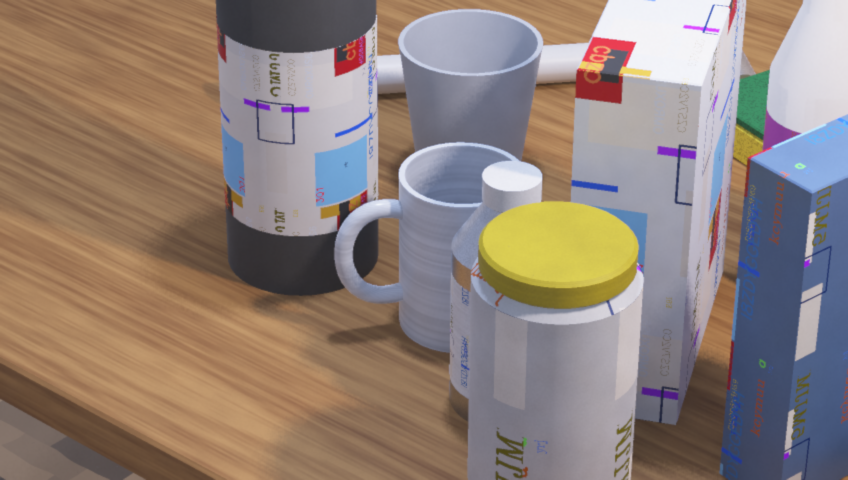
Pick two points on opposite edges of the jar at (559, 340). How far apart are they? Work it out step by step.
Real span ~ 8.0 cm
Opposite edges: (470, 339), (638, 342)
Span in pixels = sqrt((638 - 470)**2 + (342 - 339)**2) = 168 px
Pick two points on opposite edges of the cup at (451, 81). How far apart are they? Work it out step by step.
Real span ~ 7.7 cm
Opposite edges: (404, 77), (534, 88)
Span in pixels = sqrt((534 - 404)**2 + (88 - 77)**2) = 130 px
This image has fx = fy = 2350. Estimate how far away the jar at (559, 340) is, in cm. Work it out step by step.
Distance = focal length * real span / span in pixels = 2350 * 8.0 / 168 = 111.9 cm
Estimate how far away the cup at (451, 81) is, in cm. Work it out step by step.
Distance = focal length * real span / span in pixels = 2350 * 7.7 / 130 = 139.2 cm
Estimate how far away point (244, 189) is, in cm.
131.4
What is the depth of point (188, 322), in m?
1.31
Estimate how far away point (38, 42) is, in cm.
160.1
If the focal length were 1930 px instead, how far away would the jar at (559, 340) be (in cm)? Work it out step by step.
Distance = focal length * real span / span in pixels = 1930 * 8.0 / 168 = 91.9 cm
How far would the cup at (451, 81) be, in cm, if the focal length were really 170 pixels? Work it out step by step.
Distance = focal length * real span / span in pixels = 170 * 7.7 / 130 = 10.1 cm
